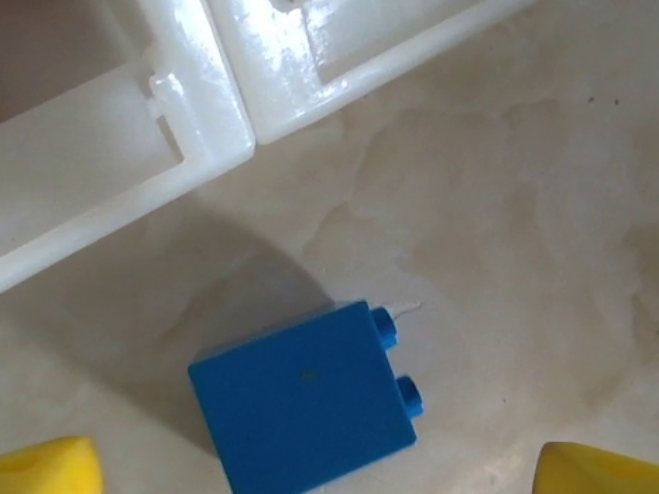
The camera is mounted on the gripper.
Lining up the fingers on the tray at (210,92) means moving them 2.0 centimeters left and 5.6 centimeters up.
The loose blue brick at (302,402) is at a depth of 11.0 centimeters.
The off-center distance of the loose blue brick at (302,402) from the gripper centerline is 0.3 centimeters left.
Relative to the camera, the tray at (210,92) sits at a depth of 10.1 centimeters.
